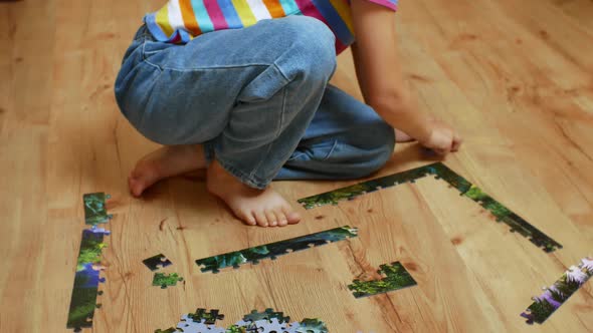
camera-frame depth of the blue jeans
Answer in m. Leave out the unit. 1.54
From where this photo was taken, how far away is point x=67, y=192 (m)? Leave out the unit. 1.71
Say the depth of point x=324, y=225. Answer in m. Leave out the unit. 1.64
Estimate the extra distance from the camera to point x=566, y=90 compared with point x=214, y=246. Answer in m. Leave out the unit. 0.39
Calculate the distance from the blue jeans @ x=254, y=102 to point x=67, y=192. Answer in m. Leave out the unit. 0.38
